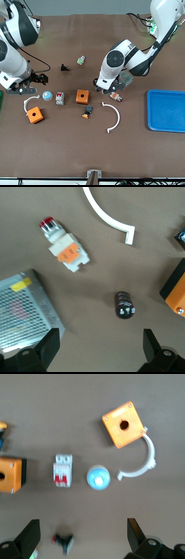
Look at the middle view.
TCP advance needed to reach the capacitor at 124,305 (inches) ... 2.4
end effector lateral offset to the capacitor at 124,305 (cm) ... right: 3.2
